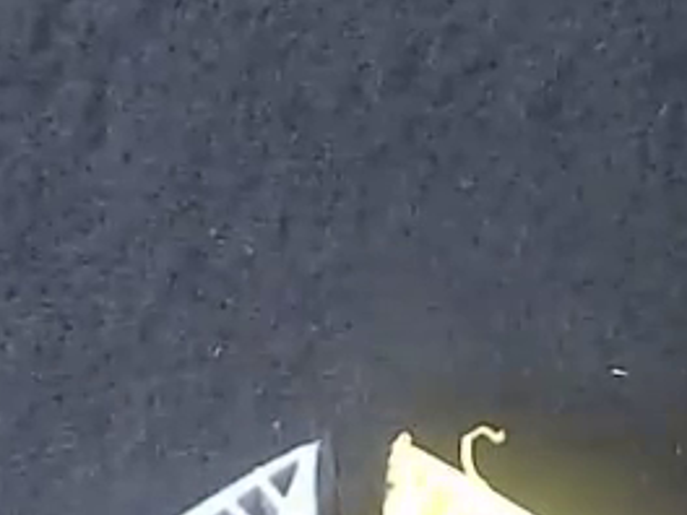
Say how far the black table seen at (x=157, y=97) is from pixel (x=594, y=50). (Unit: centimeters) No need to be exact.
6 cm
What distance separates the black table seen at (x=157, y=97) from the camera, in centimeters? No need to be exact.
Maybe 16 cm.
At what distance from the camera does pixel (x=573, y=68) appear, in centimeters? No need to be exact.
The camera is 16 cm from pixel (x=573, y=68).
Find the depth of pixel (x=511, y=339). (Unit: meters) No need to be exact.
0.15 m from the camera.
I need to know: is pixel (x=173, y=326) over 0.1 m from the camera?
yep
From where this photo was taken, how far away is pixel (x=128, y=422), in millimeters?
Roughly 150 mm from the viewpoint.
